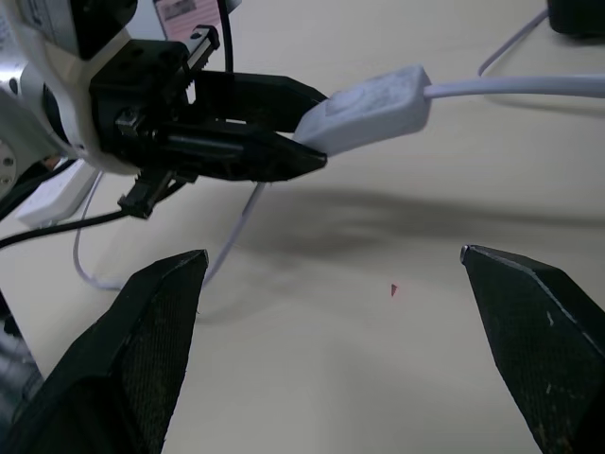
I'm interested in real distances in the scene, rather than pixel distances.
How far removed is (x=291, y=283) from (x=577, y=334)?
166 millimetres

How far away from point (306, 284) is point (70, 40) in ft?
0.51

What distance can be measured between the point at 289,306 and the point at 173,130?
11.0 cm

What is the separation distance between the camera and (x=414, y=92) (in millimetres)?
136

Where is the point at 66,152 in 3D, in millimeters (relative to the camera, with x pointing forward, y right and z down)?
(190, -118, -38)

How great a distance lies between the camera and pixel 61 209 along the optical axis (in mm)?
412

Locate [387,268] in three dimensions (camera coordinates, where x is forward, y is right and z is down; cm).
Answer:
(19.7, 4.7, 2.2)

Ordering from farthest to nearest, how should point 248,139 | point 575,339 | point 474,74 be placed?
point 474,74
point 248,139
point 575,339

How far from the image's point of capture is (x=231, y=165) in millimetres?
159

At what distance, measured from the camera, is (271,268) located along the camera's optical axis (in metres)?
0.23

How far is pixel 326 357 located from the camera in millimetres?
177

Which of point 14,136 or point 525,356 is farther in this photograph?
point 14,136

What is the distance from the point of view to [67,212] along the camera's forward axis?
417mm

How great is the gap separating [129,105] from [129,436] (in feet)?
0.44

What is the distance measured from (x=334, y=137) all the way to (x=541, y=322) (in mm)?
105

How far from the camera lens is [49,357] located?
0.908 ft

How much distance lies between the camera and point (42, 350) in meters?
0.28

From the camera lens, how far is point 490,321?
0.290 feet

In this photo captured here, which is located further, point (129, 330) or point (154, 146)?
point (154, 146)

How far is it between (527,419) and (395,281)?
117 mm

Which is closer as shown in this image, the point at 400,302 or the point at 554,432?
the point at 554,432

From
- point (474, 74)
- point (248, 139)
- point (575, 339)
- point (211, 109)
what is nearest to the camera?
point (575, 339)

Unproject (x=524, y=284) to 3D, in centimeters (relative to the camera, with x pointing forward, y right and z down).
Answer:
(7.4, 4.5, 1.2)
